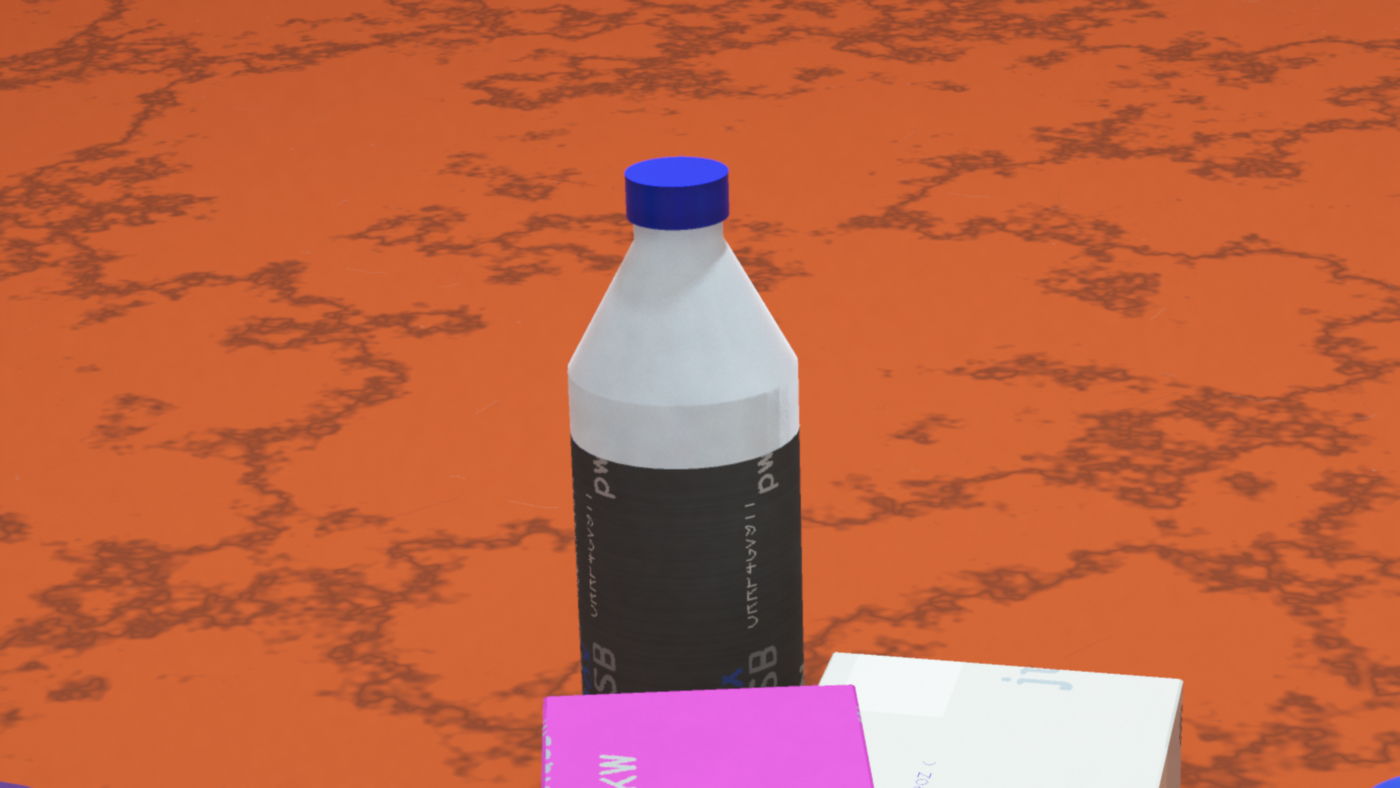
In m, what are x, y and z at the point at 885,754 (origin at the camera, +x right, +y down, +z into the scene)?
(0.050, 0.097, 0.854)

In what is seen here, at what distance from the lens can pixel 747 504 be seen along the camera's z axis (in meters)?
0.92

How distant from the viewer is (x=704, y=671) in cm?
93.4

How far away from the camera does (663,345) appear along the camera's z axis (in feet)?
2.98

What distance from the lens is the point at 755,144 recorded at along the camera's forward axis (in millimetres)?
1636

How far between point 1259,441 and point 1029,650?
0.694 feet

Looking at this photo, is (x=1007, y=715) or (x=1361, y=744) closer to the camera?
(x=1007, y=715)

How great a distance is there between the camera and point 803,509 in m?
1.18

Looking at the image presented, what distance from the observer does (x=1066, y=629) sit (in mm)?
1077

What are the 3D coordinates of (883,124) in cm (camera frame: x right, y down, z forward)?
(9.6, -14.1, 166.4)

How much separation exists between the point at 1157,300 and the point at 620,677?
1.692 ft

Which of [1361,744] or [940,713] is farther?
[1361,744]

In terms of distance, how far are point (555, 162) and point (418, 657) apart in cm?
58.3

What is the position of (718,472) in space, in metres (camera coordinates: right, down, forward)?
(0.005, 0.023, 0.913)

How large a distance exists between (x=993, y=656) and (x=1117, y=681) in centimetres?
16.9

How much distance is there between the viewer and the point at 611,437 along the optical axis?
91.5 cm

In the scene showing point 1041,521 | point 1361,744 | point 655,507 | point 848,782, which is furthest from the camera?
point 1041,521

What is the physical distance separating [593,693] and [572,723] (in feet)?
0.98

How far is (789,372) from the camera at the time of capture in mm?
924

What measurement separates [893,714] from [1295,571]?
0.29 m

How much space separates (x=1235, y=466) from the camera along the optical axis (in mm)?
1208

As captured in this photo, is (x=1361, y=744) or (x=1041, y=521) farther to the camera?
(x=1041, y=521)

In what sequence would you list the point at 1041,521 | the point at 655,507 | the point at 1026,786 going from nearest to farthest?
the point at 1026,786
the point at 655,507
the point at 1041,521
